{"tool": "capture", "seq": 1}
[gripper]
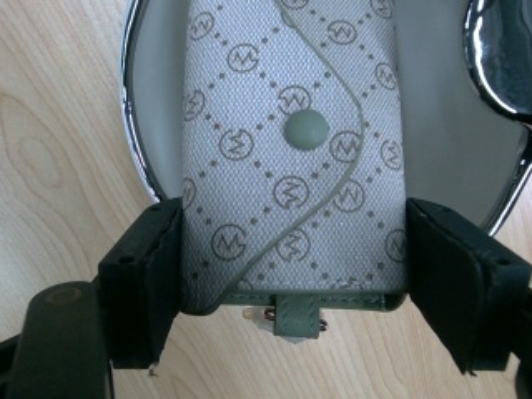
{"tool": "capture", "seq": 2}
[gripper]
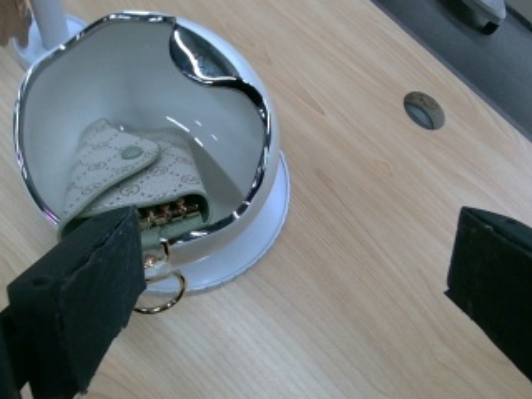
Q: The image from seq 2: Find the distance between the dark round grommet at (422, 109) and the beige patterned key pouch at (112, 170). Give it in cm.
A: Approx. 32.7 cm.
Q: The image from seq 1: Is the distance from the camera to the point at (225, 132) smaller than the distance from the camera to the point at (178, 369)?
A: Yes.
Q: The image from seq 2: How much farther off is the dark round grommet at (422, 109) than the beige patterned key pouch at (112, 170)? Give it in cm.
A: Approx. 21.1 cm.
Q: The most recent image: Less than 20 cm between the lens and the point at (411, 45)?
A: No.
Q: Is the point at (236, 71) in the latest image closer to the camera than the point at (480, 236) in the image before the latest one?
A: No.
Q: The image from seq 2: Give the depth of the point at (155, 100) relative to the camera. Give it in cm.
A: Approx. 23.2 cm.
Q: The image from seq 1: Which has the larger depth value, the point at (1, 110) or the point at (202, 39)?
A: The point at (1, 110).
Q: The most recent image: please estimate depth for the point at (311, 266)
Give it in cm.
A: Approx. 27.0 cm.
